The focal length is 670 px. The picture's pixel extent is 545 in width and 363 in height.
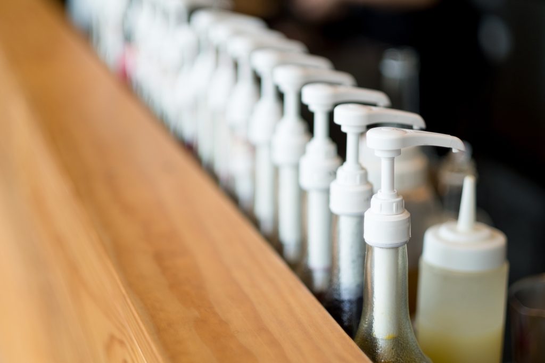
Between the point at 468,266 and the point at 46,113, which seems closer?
the point at 468,266

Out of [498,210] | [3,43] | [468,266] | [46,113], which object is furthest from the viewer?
[498,210]

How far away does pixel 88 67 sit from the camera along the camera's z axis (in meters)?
1.45

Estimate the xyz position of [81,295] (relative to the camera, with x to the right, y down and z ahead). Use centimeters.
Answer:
(-20, 12, 68)

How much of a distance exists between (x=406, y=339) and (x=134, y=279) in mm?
229

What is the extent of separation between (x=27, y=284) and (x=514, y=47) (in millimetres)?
1799

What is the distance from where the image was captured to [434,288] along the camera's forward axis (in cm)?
53

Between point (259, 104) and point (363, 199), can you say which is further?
point (259, 104)

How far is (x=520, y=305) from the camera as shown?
642 millimetres

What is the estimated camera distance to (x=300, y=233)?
0.64 metres

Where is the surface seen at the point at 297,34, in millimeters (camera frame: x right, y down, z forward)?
(120, -699, 3170)

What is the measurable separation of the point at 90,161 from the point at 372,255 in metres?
0.55

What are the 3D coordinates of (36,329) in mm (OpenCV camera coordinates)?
(-390, 244, 1102)

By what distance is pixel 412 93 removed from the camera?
1.98m

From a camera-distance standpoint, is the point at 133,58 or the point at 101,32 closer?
the point at 133,58

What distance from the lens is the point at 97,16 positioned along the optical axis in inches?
74.7

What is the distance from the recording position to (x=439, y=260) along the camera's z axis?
53 centimetres

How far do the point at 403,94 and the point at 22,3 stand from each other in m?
1.43

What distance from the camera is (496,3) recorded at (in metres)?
2.38

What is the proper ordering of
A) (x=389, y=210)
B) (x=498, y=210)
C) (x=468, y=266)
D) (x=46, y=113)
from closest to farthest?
(x=389, y=210)
(x=468, y=266)
(x=46, y=113)
(x=498, y=210)

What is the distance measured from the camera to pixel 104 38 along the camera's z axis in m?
1.79

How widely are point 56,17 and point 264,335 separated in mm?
1884

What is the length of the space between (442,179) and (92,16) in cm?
135
